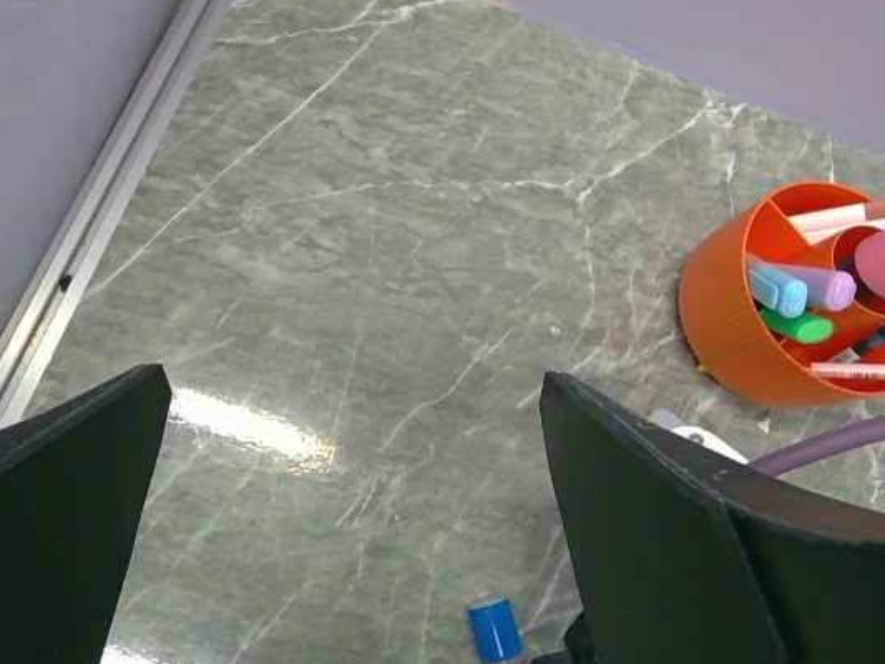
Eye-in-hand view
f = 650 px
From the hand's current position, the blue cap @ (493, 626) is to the right.
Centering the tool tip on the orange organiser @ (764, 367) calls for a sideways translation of 25.6 cm to the right.
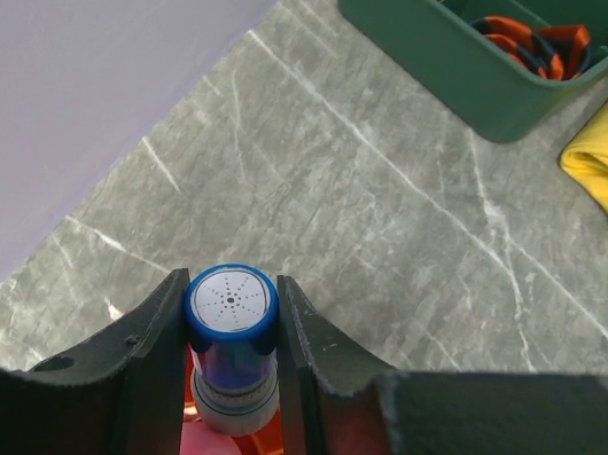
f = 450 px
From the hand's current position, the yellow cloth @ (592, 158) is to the right.
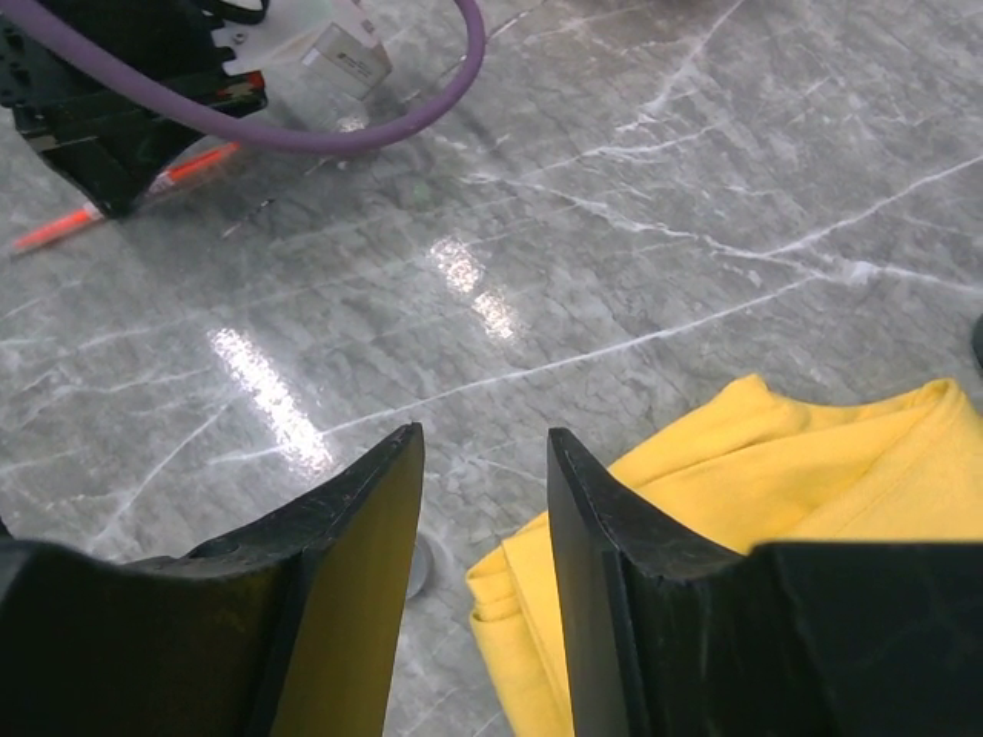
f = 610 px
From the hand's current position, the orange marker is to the left.
